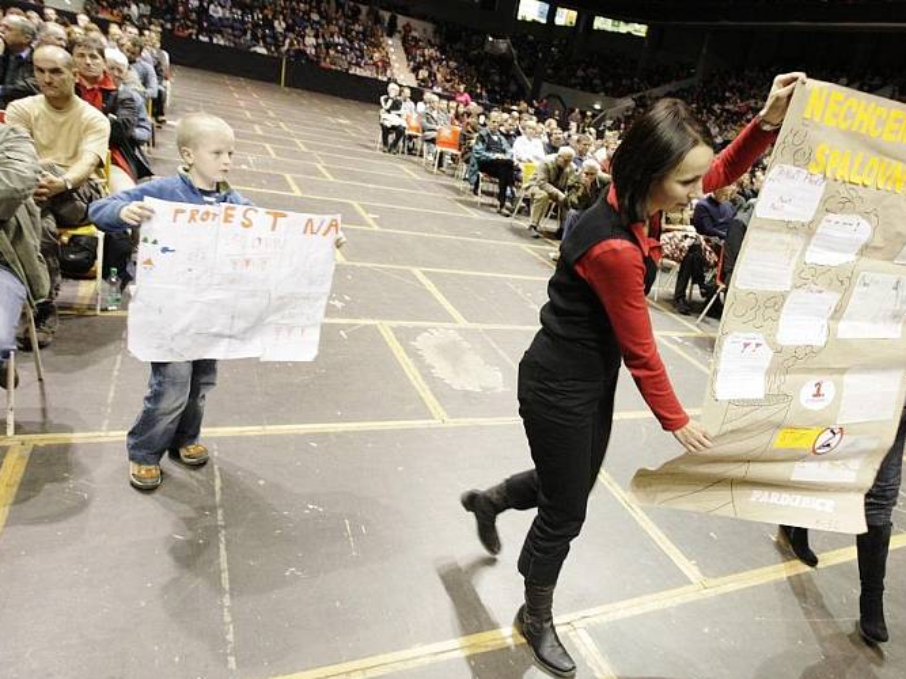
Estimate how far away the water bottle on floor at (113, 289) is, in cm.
400.4
